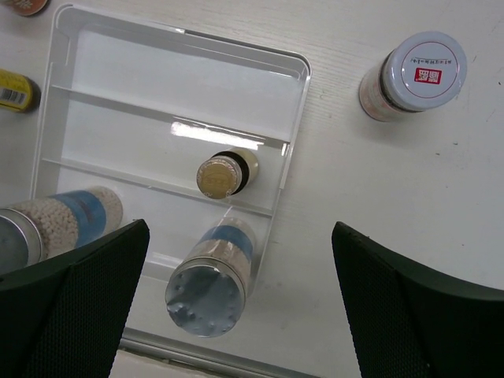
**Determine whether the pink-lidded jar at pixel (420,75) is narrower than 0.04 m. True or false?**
False.

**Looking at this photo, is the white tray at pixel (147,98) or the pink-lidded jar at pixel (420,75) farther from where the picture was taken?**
The white tray is more distant.

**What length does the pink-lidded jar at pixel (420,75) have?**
I make the pink-lidded jar at pixel (420,75) about 0.099 m.

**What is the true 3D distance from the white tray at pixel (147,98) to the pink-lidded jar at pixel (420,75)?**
roughly 0.277 m

